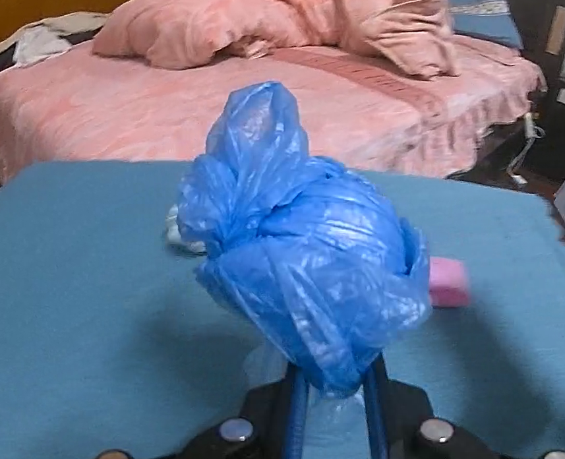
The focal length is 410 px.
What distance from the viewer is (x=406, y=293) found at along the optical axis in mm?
100

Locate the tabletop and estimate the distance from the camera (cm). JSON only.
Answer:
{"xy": [37, 352], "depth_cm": 21.5}

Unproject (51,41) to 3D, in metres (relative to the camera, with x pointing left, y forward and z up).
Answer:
(0.843, 1.168, 0.676)

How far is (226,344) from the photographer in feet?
0.755

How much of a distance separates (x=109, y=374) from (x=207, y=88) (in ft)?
2.150

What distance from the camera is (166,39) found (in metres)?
0.843

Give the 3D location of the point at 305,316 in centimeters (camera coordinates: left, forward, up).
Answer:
(-0.5, 9.6, -2.1)

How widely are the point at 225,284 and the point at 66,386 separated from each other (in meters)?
0.164

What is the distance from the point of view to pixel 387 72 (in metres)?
0.970

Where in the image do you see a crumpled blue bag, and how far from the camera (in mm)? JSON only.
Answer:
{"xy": [308, 246], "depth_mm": 102}

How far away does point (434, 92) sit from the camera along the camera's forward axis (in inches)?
35.55

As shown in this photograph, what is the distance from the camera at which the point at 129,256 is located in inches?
11.39

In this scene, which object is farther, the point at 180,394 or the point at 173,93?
the point at 173,93

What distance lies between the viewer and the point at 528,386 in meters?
0.203

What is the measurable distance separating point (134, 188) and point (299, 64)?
2.300 feet

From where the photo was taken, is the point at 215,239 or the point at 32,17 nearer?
the point at 215,239

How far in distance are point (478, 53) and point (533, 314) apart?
1.569 meters

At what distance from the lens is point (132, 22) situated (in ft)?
2.946

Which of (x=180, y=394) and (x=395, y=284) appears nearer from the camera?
(x=395, y=284)
